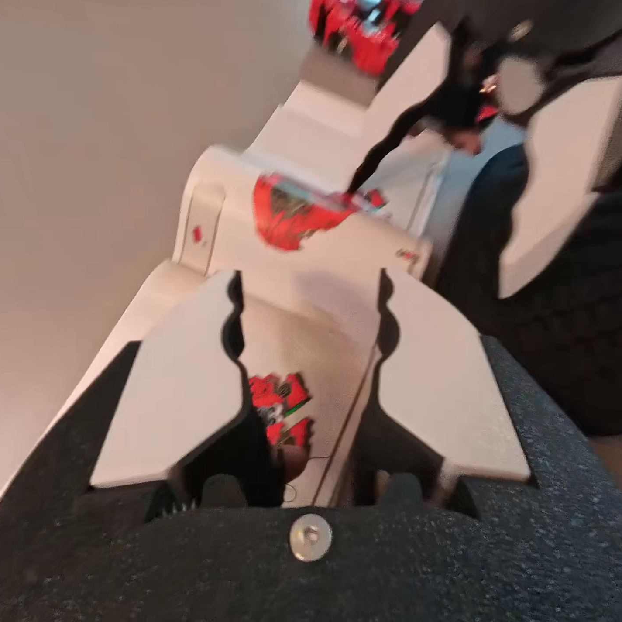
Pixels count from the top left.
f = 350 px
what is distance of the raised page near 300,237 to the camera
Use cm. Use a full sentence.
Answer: In camera coordinates, the raised page near 300,237 has a depth of 17.6 cm.
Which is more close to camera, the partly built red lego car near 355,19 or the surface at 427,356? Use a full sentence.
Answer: Of the partly built red lego car near 355,19 and the surface at 427,356, the camera is closer to the surface at 427,356.
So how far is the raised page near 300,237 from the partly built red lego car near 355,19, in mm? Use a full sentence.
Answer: The vector from the raised page near 300,237 to the partly built red lego car near 355,19 has a length of 207 mm.
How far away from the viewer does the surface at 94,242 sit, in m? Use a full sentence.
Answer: Measured from the camera, the surface at 94,242 is 0.200 m away.
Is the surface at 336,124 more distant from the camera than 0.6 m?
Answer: No.
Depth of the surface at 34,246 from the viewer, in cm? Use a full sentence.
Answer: The surface at 34,246 sits 19.6 cm from the camera.
